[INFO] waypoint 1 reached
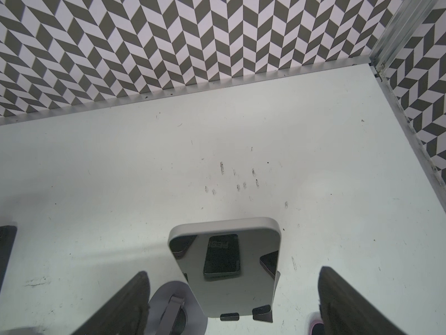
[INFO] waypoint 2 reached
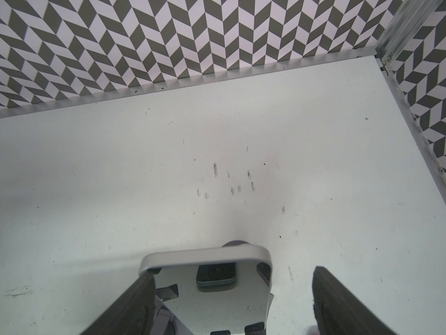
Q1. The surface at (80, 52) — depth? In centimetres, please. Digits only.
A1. 30.5

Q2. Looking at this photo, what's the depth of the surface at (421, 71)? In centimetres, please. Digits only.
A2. 31.5

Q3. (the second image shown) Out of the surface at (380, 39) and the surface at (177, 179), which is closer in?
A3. surface at (177, 179)

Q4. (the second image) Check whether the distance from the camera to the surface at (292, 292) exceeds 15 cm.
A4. Yes.

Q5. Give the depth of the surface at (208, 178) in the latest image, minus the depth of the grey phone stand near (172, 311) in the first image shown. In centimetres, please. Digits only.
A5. 6.3

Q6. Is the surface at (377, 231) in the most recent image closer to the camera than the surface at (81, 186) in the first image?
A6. Yes.

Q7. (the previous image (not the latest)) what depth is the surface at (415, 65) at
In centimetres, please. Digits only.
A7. 33.2

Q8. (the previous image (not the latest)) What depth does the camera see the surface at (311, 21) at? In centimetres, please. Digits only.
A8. 31.9

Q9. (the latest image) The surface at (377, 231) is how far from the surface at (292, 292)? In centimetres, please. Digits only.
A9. 13.8

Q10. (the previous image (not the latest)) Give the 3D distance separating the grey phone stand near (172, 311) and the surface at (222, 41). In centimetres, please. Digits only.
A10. 38.7

